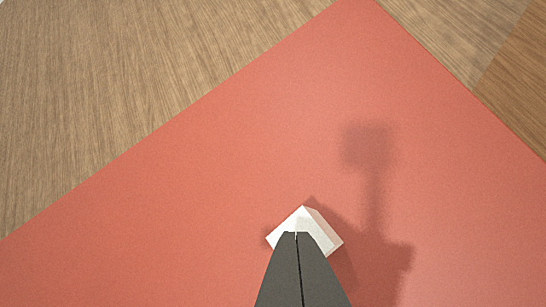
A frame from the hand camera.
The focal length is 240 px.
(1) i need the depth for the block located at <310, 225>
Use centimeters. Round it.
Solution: About 17cm
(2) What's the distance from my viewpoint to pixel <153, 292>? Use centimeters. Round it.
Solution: About 25cm
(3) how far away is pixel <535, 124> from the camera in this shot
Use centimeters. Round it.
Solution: About 61cm
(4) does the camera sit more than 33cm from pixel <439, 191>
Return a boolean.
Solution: False
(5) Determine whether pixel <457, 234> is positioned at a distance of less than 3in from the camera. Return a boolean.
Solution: False
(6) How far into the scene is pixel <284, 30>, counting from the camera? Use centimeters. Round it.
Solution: About 124cm
